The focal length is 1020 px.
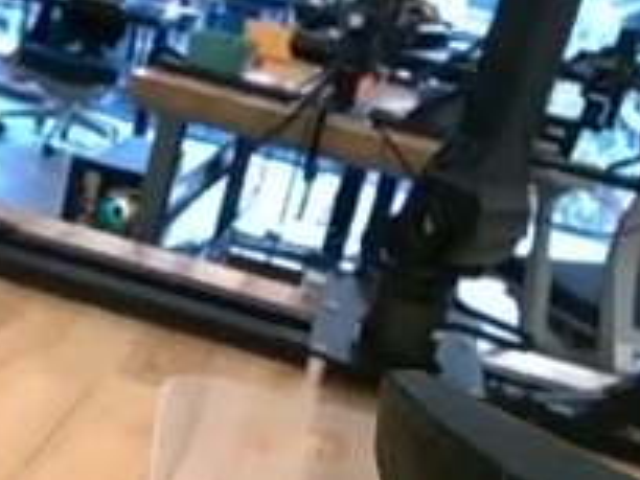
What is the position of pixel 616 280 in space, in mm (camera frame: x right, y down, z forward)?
(605, 87, 2350)

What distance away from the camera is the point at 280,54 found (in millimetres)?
2260

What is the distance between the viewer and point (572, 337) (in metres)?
2.346

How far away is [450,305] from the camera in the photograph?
2.632 ft

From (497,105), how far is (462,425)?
25.72 inches

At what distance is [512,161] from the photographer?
73.9 centimetres

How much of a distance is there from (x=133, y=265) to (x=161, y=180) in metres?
1.295

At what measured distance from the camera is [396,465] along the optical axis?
0.105 meters

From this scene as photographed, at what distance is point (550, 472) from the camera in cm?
8.5

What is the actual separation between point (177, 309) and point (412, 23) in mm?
1731

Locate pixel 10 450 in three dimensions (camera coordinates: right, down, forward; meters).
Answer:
(-0.168, 0.116, 0.535)

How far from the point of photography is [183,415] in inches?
25.05

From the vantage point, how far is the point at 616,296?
2.328 m

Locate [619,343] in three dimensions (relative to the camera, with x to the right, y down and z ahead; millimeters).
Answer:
(586, 211, 2252)

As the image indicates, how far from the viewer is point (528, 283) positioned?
2488 millimetres
